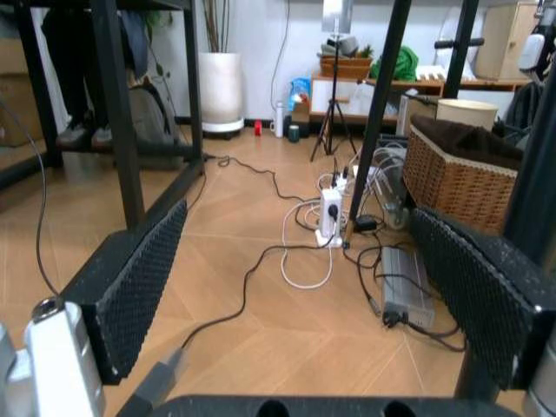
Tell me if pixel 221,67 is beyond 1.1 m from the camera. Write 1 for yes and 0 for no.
1
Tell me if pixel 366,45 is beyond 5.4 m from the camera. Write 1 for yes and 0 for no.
0
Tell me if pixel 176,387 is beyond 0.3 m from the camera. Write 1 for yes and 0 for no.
1
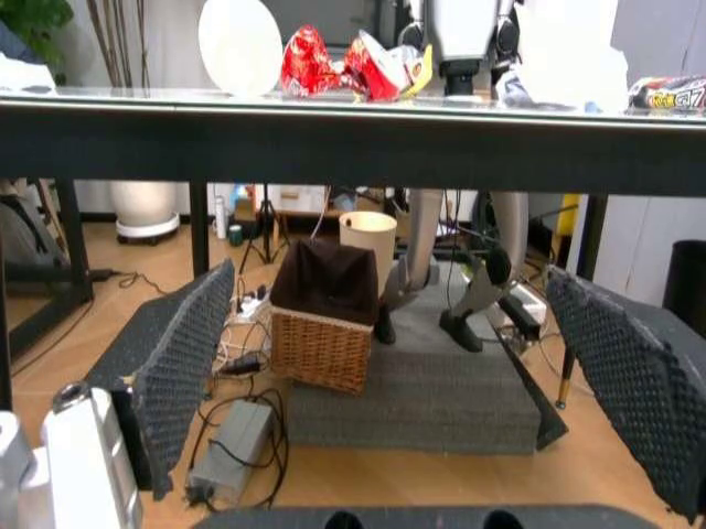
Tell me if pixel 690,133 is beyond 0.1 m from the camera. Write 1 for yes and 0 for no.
1
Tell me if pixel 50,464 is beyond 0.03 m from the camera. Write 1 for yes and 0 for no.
1
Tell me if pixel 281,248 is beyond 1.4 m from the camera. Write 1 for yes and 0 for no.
1
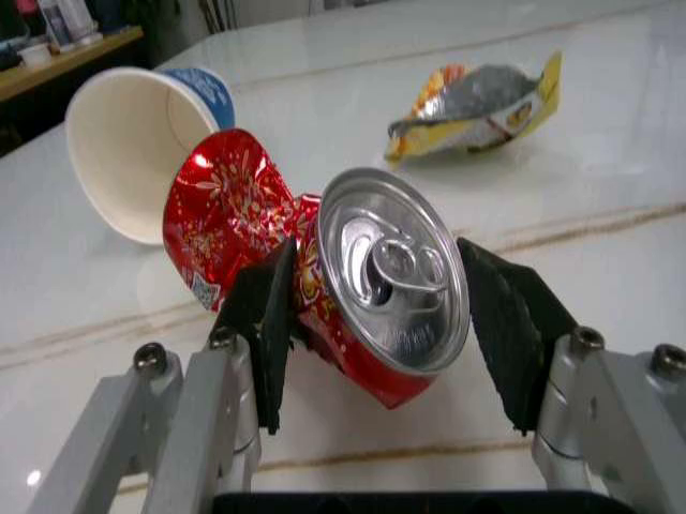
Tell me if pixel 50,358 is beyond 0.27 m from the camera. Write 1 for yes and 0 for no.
0
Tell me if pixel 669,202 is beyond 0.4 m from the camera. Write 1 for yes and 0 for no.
0
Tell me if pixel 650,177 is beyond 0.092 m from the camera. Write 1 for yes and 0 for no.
1
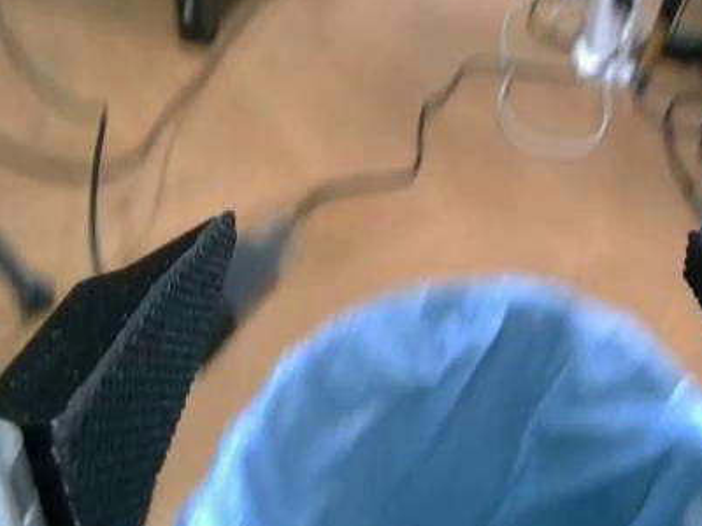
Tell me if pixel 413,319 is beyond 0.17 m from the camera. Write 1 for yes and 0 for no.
1
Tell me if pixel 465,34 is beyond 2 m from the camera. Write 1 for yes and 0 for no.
0
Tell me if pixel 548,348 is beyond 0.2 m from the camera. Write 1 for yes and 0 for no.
1
